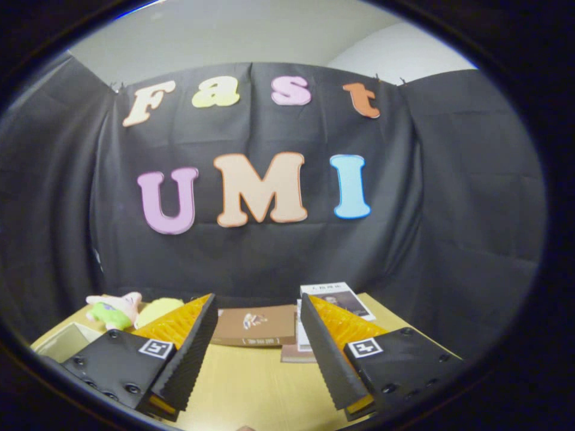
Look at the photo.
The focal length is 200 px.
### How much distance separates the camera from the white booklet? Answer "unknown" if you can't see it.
About 524 mm

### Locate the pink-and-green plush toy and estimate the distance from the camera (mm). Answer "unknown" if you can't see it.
(114, 310), 346 mm

